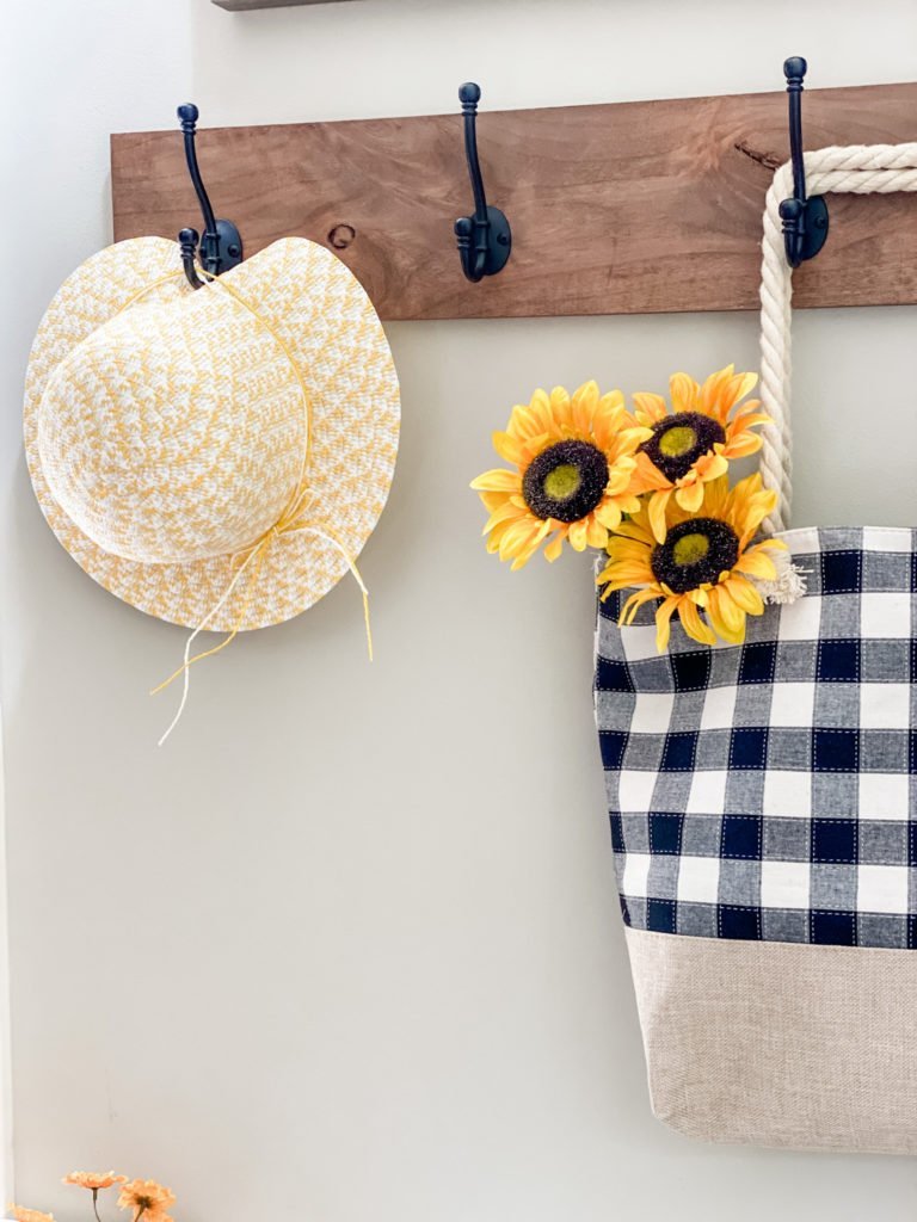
> Length of the straight line joining the hat brim at x=333, y=446 and the yellow and white hat at x=211, y=427?
0.4 ft.
> Give the depth of the artificial sunflower at x=699, y=562 relative to the camera.
4.0 ft.
> The yellow and white hat at x=211, y=427 is how far from the camera?
4.1 ft.
